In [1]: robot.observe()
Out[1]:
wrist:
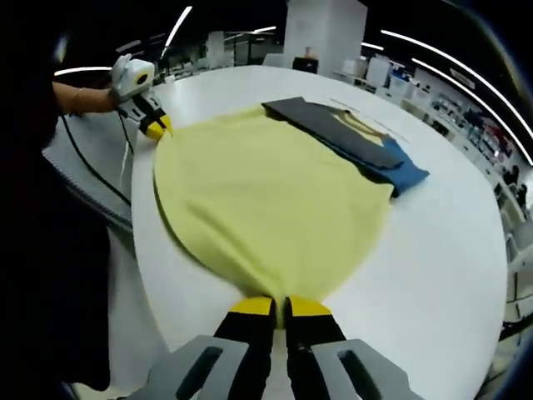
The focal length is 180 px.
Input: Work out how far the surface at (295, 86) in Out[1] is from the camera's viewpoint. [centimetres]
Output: 56.4 cm
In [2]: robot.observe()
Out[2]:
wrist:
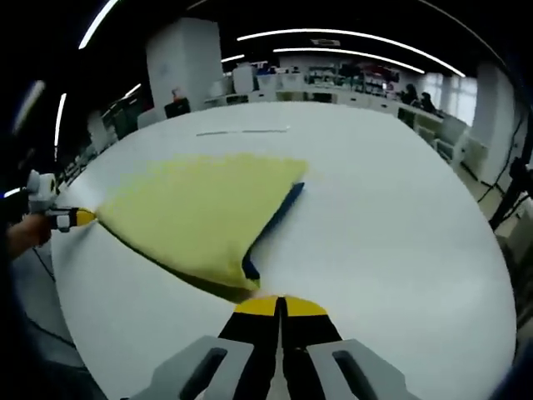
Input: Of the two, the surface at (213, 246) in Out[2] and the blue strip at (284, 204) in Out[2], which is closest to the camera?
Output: The surface at (213, 246) in Out[2]
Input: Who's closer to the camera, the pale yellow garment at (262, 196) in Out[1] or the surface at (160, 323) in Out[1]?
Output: The surface at (160, 323) in Out[1]
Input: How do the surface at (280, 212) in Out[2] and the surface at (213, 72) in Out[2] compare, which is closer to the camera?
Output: The surface at (280, 212) in Out[2]
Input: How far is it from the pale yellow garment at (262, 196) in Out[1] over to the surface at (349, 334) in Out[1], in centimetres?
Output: 14.7 cm
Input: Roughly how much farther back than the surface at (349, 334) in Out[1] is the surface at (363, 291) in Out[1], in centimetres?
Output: 2.2 cm
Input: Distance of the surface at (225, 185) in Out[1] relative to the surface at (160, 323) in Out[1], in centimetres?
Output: 15.0 cm
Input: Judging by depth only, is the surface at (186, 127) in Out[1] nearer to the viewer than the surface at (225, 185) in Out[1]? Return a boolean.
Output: False
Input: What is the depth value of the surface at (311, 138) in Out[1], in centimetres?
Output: 26.3 cm
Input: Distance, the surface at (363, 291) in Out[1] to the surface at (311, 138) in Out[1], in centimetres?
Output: 23.4 cm
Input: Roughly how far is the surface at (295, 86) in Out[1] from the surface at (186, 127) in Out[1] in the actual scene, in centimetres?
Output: 50.8 cm
